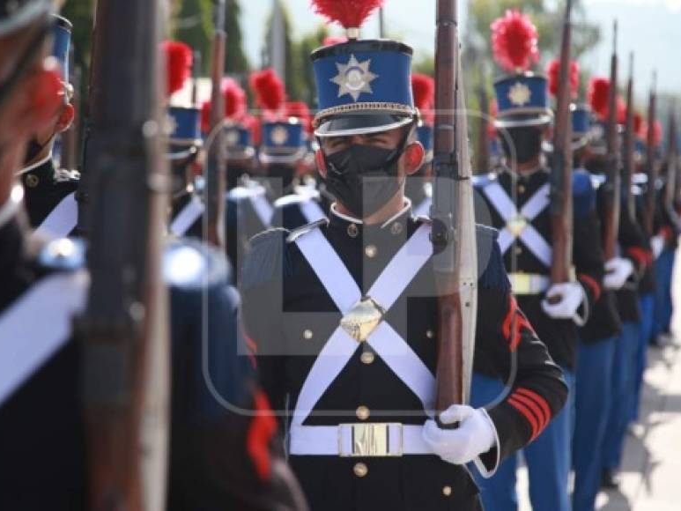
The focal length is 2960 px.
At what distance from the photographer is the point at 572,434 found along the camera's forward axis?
1415 centimetres

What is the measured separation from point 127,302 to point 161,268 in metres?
0.12

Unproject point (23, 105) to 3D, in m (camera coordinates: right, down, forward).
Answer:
(-0.40, -0.19, 3.77)

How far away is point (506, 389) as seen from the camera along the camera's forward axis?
7433 mm

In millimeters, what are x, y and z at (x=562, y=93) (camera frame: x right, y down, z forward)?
(1033, -752, 13771)

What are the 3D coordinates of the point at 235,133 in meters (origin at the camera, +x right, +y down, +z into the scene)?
(-0.88, -1.03, 24.97)

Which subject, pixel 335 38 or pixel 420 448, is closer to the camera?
pixel 420 448

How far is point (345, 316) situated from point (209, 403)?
3.16 m

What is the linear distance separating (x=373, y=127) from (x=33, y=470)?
385cm

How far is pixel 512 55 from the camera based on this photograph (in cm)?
1419

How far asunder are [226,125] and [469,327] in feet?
38.4

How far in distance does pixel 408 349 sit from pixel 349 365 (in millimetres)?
148

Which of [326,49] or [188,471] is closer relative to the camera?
[188,471]

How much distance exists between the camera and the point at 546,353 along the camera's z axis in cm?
765

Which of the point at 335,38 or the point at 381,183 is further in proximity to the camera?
the point at 335,38

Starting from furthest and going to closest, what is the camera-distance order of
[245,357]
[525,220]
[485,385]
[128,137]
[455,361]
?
[525,220] → [485,385] → [455,361] → [245,357] → [128,137]

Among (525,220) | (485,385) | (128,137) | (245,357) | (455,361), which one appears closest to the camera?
(128,137)

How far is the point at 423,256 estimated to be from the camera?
289 inches

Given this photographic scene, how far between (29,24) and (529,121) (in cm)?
1051

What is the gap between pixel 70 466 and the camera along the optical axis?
3.77 m

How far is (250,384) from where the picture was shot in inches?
163

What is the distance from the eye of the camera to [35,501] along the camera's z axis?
374cm

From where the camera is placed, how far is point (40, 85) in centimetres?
382
